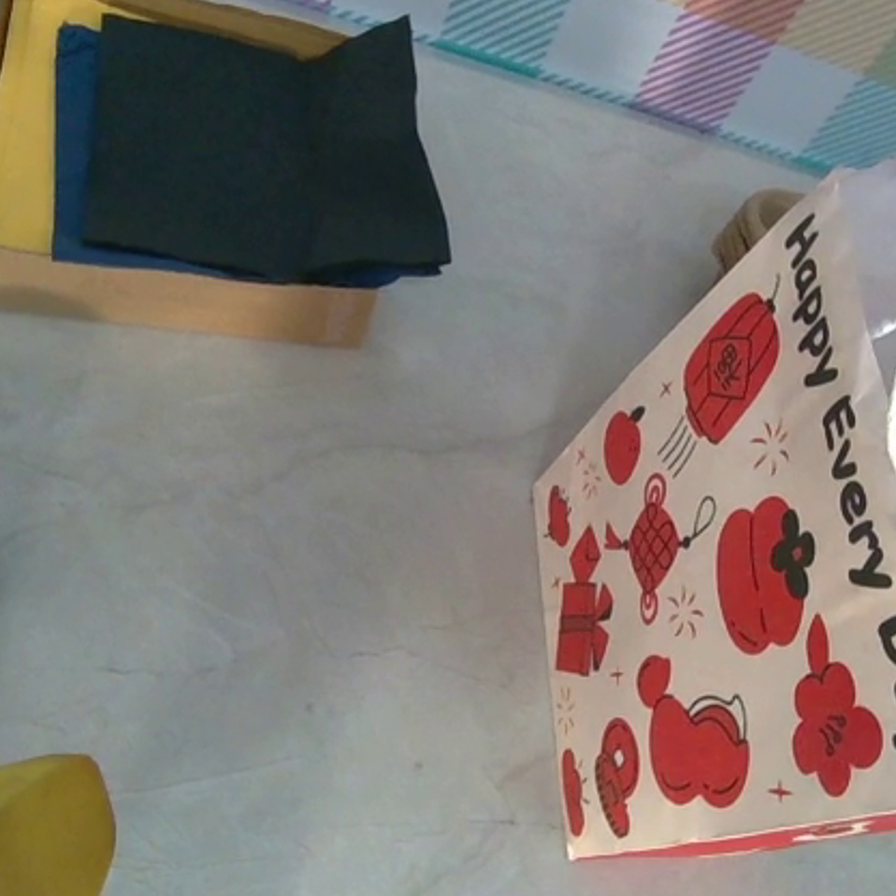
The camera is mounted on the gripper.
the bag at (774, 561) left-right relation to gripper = right
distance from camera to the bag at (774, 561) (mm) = 294
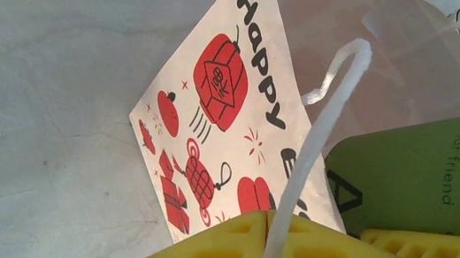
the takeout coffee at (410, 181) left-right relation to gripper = right
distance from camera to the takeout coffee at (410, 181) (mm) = 132
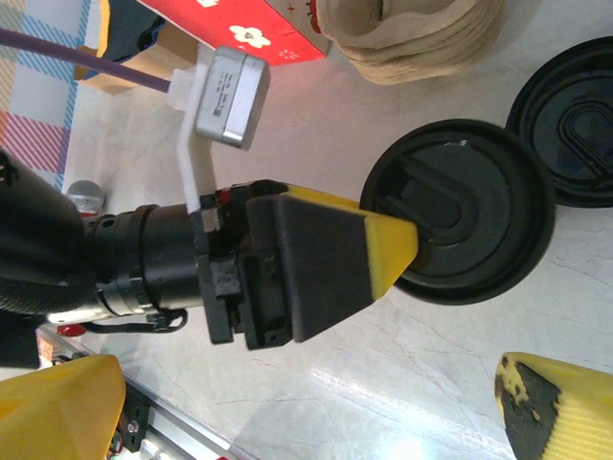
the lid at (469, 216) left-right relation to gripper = right
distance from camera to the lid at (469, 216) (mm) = 165
